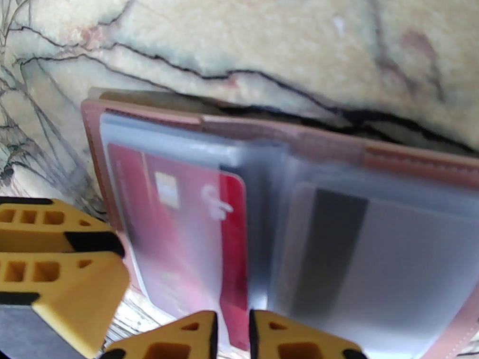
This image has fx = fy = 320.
Q1. whats the distance to the red credit card @ <232, 245> from the gripper fingers
Use cm.
A1. approx 1.9 centimeters

